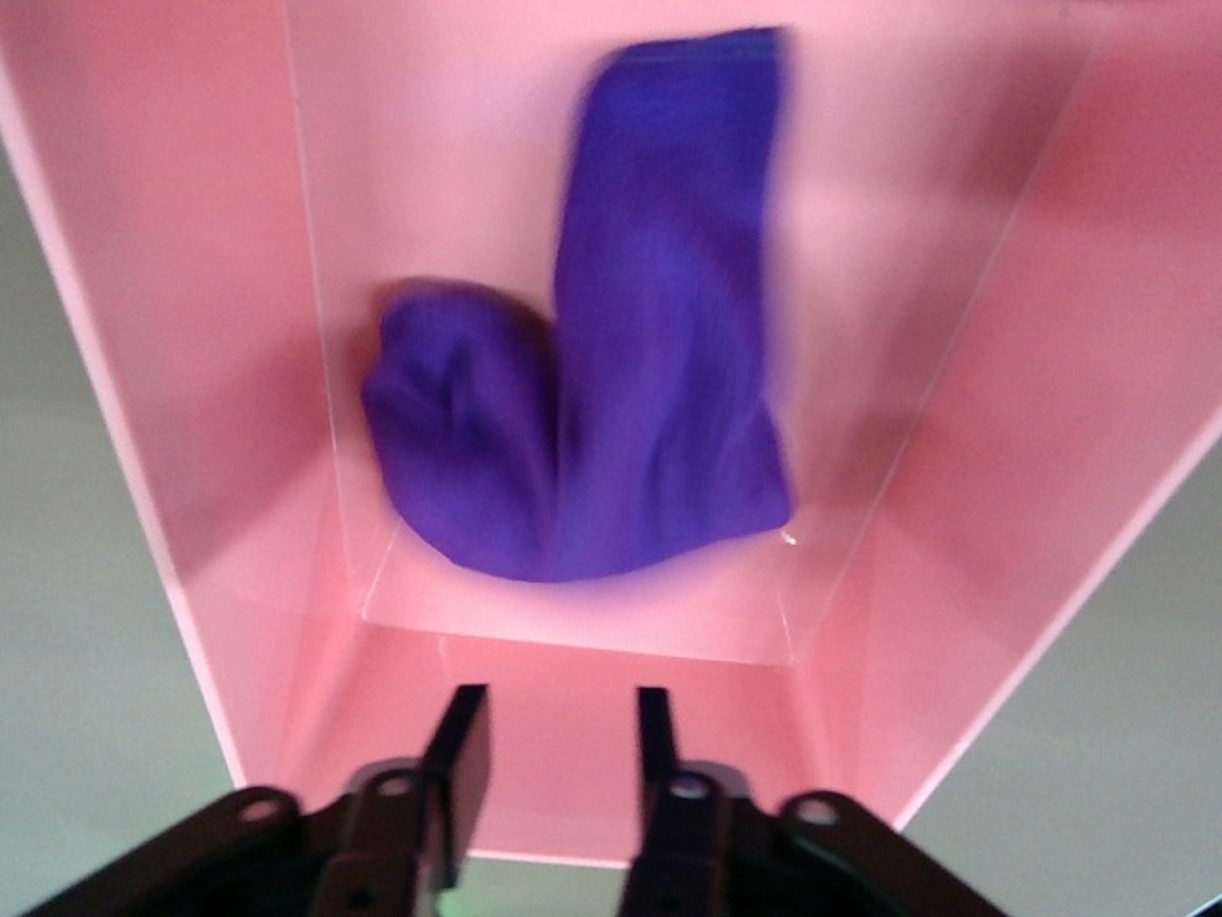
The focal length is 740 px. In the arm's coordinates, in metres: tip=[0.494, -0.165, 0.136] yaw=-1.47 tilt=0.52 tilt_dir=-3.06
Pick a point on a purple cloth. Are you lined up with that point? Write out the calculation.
Purple cloth: at (604, 447)
Spot straight below the gripper: (582, 446)
Gap right in the image ≈ 0.008 m
Gap up in the image ≈ -0.001 m
Image right, in the arm's axes = (cos(yaw), sin(yaw)) = (cos(-1.47), sin(-1.47)) = (0.101, -0.995)
Image up, in the arm's axes = (-sin(yaw), cos(yaw)) = (0.995, 0.101)
Move = gap right * image right + gap up * image up = 0.008 * (0.101, -0.995) + (-0.001) * (0.995, 0.101) = (0.000, -0.008) m
Target = tip + move = (0.494, -0.165) + (0.000, -0.008) = (0.494, -0.173) m
Length of the move = sqrt(0.000^2 + (-0.008)^2) = 0.008 m
Lined up (within 0.02 m)? 0.008 < 0.02, so yes
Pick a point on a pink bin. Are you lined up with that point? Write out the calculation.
Pink bin: at (995, 234)
Spot straight below the gripper: (582, 446)
Gap right in the image ≈ 0.135 m
Gap up in the image ≈ 0.063 m
Image right, in the arm's axes = (cos(yaw), sin(yaw)) = (cos(-1.47), sin(-1.47)) = (0.101, -0.995)
Image up, in the arm's axes = (-sin(yaw), cos(yaw)) = (0.995, 0.101)
Move = gap right * image right + gap up * image up = 0.135 * (0.101, -0.995) + 0.063 * (0.995, 0.101) = (0.076, -0.128) m
Target = tip + move = (0.494, -0.165) + (0.076, -0.128) = (0.570, -0.293) m
Length of the move = sqrt(0.076^2 + (-0.128)^2) = 0.149 m
Lined up (within 0.02 m)? 0.149 >= 0.02, so no
